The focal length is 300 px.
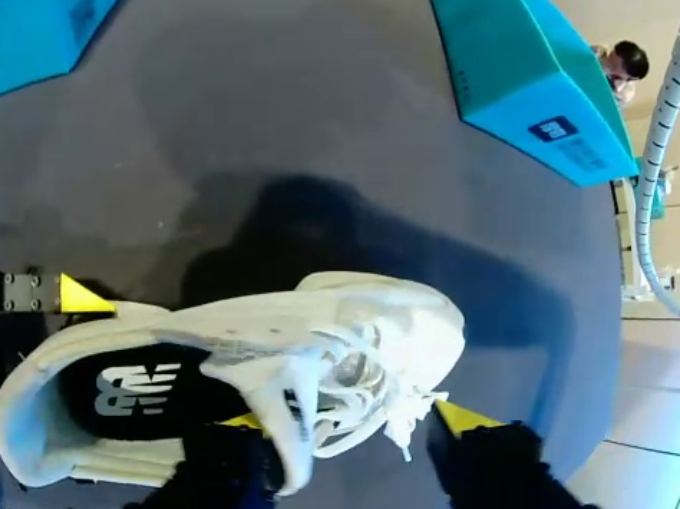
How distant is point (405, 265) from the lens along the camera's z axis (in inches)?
9.91

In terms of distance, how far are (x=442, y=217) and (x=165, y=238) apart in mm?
236

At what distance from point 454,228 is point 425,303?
127 millimetres

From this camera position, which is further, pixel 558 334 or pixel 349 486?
pixel 558 334

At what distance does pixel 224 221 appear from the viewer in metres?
0.198

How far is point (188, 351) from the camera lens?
0.144 m

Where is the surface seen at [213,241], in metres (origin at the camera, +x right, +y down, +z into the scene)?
(-0.086, -0.010, 0.193)

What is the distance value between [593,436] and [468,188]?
0.706 meters

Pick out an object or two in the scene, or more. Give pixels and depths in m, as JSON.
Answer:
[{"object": "dark insole", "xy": [137, 390], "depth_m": 0.127}]

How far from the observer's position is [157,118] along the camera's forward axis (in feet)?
0.598

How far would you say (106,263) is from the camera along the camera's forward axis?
0.160 meters

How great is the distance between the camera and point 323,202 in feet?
0.750

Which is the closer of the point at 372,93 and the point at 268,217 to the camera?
the point at 268,217

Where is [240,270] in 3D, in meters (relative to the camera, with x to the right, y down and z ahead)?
(-0.068, 0.010, 0.198)

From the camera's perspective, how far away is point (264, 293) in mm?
203

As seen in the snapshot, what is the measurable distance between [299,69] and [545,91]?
0.783 feet

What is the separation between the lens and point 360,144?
0.817 feet

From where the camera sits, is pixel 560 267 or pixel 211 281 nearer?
pixel 211 281
